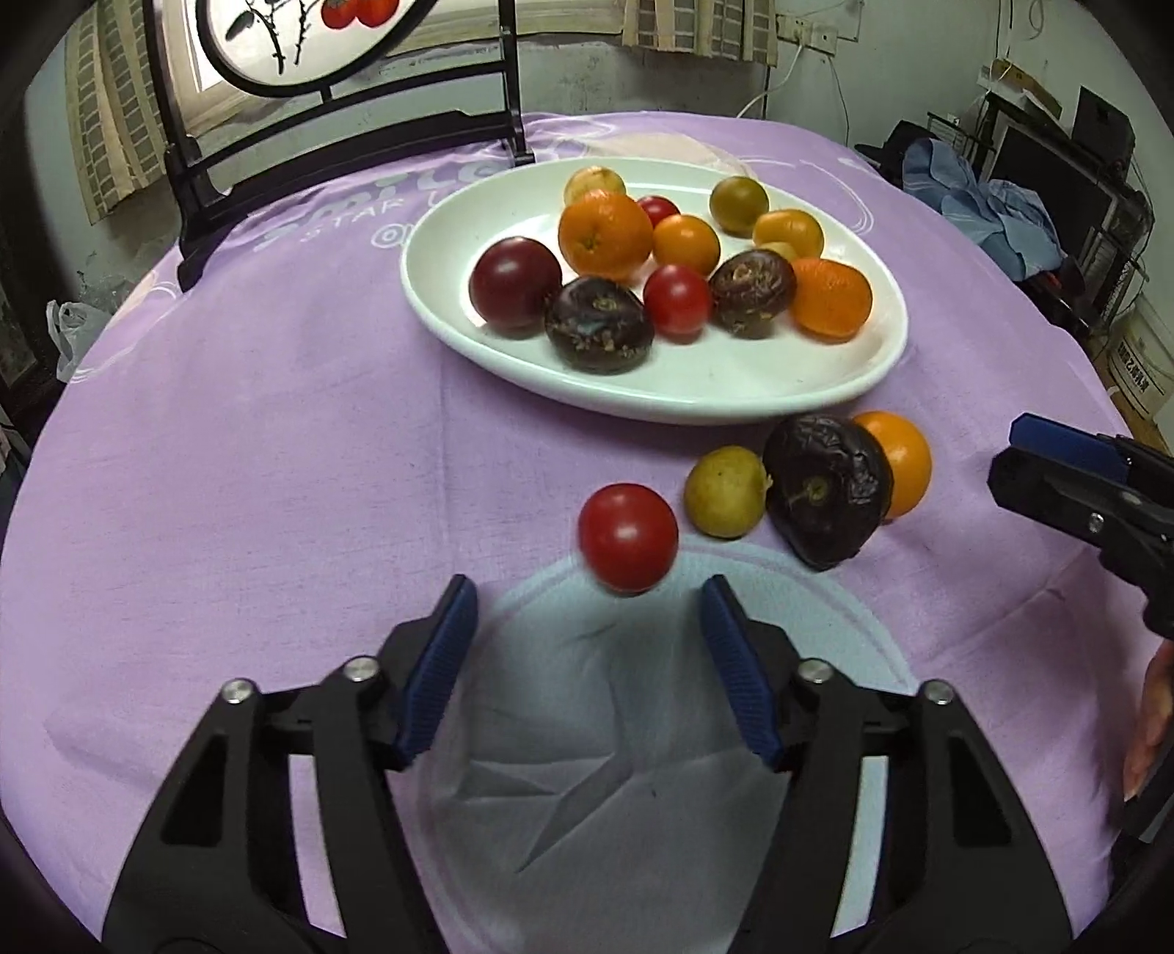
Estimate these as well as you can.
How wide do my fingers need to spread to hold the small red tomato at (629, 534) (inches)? 1in
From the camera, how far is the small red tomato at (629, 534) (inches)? 5in
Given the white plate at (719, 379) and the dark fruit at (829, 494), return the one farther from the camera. the white plate
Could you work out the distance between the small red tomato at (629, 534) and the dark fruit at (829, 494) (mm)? 59mm
